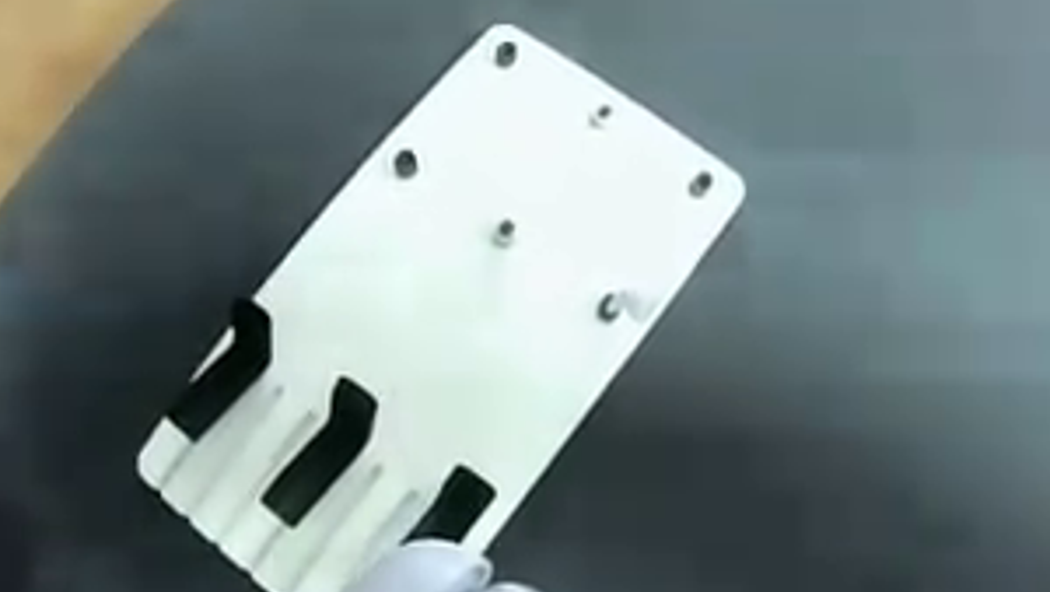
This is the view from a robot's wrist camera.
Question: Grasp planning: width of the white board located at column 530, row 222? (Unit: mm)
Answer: around 158 mm

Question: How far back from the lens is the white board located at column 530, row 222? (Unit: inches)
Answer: around 13.7 in

